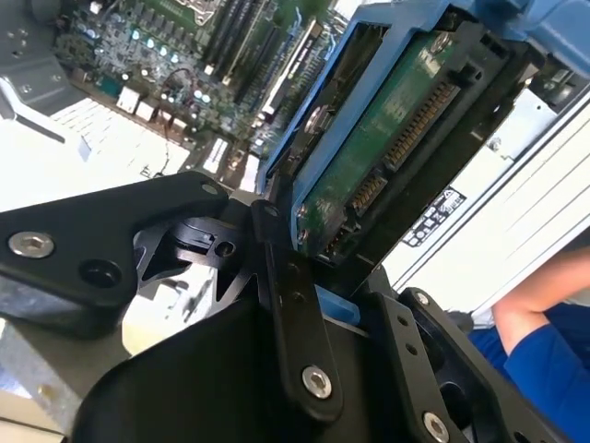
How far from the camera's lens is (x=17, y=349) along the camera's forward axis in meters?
0.06

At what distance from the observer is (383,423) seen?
7.6 cm

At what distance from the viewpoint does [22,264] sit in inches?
2.54

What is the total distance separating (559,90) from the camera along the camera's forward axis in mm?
282

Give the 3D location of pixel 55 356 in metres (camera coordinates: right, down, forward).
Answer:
(-0.042, 0.024, 0.064)

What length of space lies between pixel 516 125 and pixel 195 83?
0.31 m

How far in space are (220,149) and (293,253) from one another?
1.039 ft

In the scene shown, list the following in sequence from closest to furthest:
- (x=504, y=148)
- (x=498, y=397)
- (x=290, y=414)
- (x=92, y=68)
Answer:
1. (x=290, y=414)
2. (x=498, y=397)
3. (x=504, y=148)
4. (x=92, y=68)

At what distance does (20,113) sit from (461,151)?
32.0 centimetres

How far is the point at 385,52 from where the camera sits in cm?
11.5

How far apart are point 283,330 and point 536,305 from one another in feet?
2.79

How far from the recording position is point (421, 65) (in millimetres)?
98

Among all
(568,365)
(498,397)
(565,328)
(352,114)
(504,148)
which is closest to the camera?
(498,397)

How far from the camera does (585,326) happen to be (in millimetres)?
823

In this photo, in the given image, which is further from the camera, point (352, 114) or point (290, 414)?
point (352, 114)

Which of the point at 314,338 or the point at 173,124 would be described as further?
the point at 173,124

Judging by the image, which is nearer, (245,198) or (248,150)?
(245,198)

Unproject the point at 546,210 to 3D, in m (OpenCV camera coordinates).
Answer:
(0.362, -0.012, 0.518)

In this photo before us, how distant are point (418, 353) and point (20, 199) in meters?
0.58

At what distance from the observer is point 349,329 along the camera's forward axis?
100 mm

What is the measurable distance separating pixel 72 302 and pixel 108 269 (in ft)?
0.03

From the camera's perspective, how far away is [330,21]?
0.37 m

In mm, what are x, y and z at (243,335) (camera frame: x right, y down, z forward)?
(-11, 26, 81)
